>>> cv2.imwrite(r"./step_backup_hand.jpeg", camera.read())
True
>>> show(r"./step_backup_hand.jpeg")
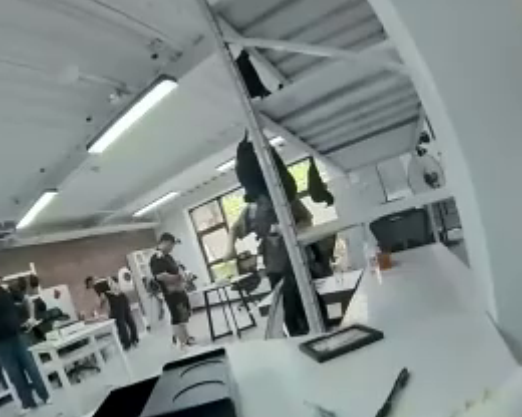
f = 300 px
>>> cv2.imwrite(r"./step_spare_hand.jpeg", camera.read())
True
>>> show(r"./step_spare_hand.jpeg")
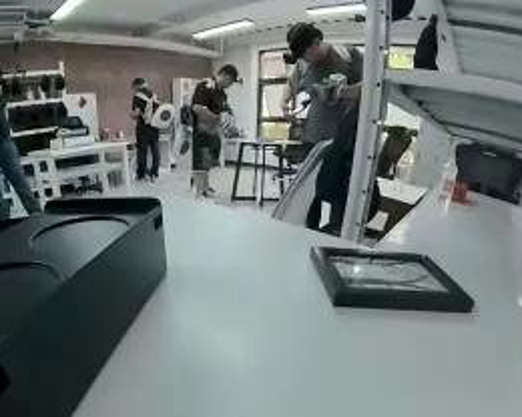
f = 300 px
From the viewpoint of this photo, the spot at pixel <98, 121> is 4.71 m away.
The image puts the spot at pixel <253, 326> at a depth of 0.23 m.
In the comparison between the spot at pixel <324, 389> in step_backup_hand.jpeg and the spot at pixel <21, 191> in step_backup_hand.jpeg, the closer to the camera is the spot at pixel <324, 389> in step_backup_hand.jpeg.
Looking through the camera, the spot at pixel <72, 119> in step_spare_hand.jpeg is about 4.04 m away.
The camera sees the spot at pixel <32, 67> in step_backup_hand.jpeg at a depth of 1.95 m.
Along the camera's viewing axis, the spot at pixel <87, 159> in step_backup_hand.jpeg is 3.34 m out.
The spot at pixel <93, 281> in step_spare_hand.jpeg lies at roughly 0.16 m from the camera.
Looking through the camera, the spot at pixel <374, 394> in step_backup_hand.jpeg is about 0.38 m away.
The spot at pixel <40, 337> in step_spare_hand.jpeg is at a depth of 0.11 m.
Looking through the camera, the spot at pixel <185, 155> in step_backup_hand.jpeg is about 4.99 m away.
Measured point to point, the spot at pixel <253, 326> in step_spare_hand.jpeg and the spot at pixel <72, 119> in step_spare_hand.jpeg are 4.91 m apart.
